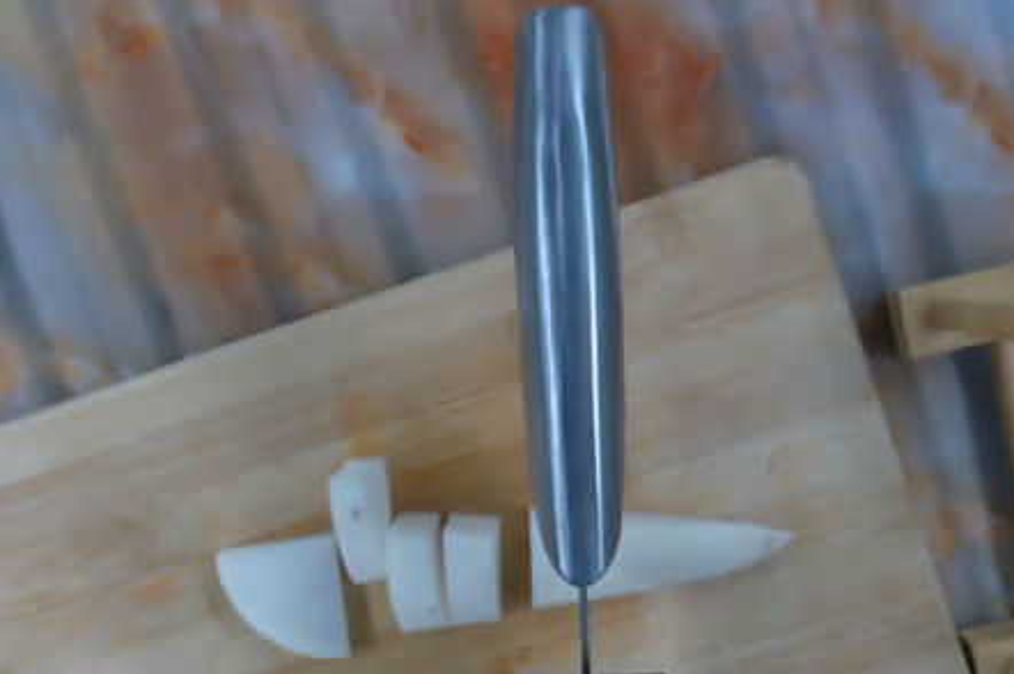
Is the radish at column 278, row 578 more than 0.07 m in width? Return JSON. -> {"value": false}
